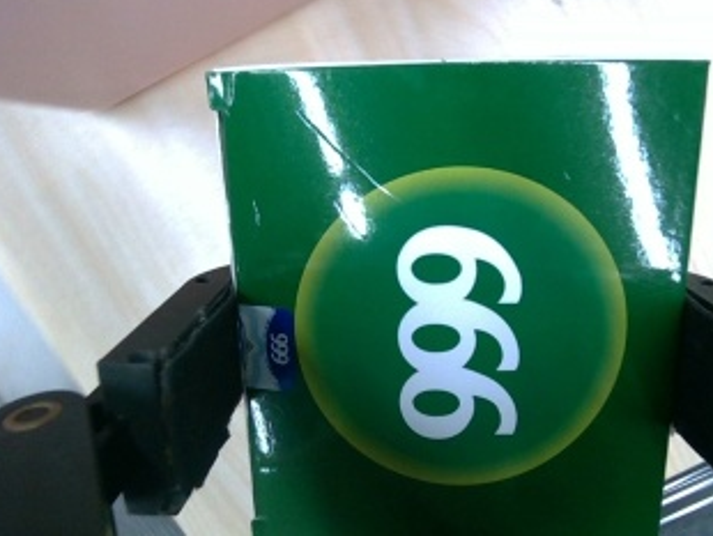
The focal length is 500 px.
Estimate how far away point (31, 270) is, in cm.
24.4
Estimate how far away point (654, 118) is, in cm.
7.2
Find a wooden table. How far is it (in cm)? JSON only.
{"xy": [88, 215], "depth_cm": 23.9}
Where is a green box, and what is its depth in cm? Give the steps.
Position in the image: (456, 192)
Edge pixels: (240, 297), (681, 297)
Apparent size = 681 − 240 = 441 px
Actual size ≈ 7.1 cm
Distance from the camera = focal length × actual size / apparent size = 500 × 7.1 / 441 = 8.0 cm
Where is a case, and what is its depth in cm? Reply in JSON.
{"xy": [88, 40], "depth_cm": 15.5}
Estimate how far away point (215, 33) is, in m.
0.203
